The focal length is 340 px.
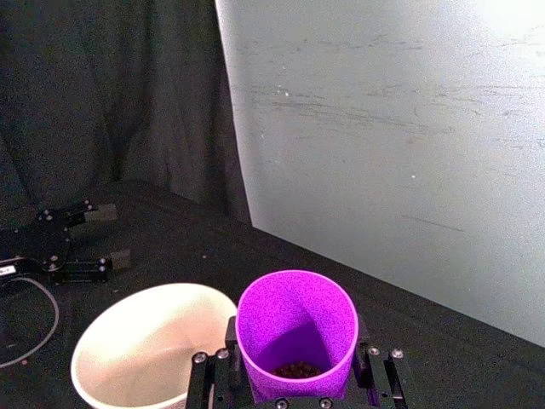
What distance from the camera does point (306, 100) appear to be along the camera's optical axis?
786 millimetres

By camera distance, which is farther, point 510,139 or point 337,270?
point 510,139

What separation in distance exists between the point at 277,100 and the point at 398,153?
13.07 inches

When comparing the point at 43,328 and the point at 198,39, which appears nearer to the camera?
the point at 43,328

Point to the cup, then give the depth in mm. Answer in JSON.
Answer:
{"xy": [295, 327], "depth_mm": 169}

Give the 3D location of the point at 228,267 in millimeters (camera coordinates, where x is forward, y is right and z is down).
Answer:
(495, -64, 92)

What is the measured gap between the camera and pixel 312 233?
0.922m

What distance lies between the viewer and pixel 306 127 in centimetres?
81.0

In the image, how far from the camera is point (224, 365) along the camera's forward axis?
0.132 metres

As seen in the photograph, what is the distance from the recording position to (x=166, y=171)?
36.03 inches

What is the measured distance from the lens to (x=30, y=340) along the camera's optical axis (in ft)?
1.330

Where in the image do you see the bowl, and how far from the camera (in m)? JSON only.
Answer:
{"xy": [85, 359], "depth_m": 0.268}

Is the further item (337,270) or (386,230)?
(386,230)

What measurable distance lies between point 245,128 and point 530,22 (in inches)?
25.62

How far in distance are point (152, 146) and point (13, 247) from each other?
59.0cm

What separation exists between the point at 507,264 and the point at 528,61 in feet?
1.155

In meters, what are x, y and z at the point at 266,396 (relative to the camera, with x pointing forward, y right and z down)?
(0.135, -0.002, 0.078)

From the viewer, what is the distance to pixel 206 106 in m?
0.869

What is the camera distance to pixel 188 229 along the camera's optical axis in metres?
0.601
